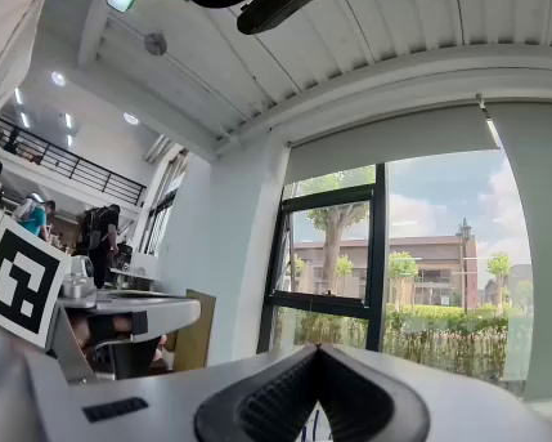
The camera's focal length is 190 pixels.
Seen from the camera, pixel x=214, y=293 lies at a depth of 5.2 ft.
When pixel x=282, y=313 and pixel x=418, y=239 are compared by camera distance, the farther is pixel x=282, y=313.
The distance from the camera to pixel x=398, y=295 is 3.0 ft.
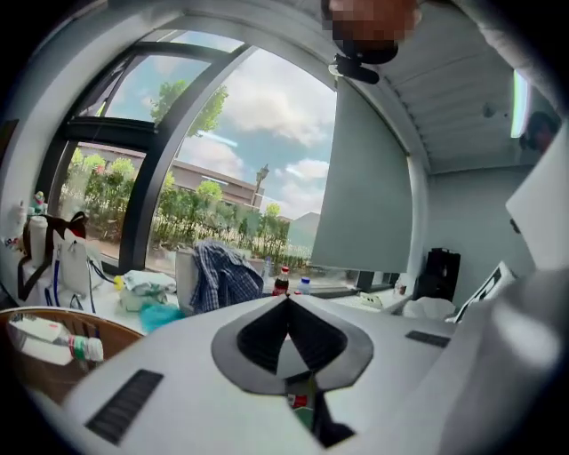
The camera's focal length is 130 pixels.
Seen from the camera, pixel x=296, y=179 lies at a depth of 2.4 ft.
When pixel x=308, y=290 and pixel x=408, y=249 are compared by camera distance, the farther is pixel x=408, y=249.
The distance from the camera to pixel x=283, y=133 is 2.2 ft.
